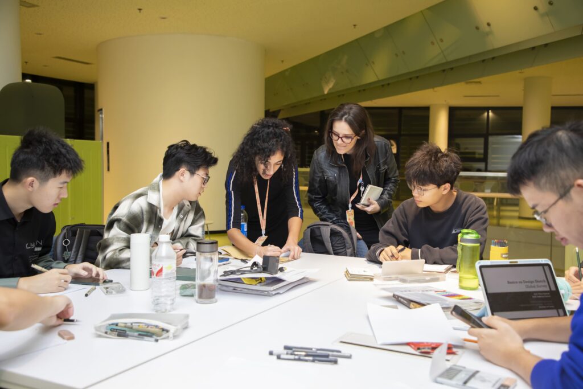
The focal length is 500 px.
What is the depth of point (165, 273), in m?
1.659
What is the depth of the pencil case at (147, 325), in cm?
138.7
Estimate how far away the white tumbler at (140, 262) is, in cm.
192.0
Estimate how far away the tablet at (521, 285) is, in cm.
152.1
